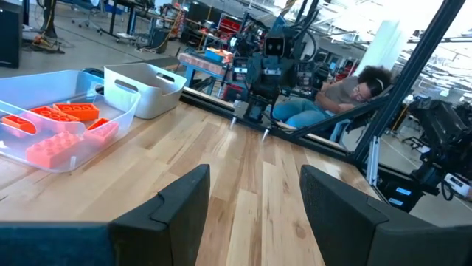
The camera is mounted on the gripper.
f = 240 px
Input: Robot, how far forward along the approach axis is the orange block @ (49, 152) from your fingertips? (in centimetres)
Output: 17.7 centimetres.
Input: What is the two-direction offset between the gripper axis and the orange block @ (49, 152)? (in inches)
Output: The alignment correction needed for the orange block @ (49, 152) in the gripper frame is 9.8 inches to the left and 2.7 inches down.
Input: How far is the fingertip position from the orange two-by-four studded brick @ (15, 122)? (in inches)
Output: The orange two-by-four studded brick @ (15, 122) is 13.0 inches away.
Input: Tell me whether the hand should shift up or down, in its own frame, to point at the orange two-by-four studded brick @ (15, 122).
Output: In the gripper frame, pointing straight at the orange two-by-four studded brick @ (15, 122) requires the gripper to move down.
